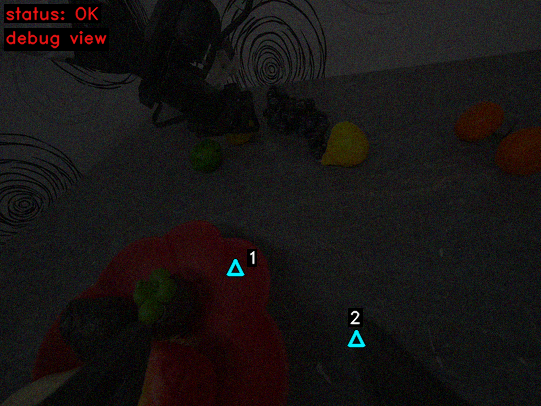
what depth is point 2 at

9.7 centimetres

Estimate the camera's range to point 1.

23.7 centimetres

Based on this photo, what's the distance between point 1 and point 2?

15.8 centimetres

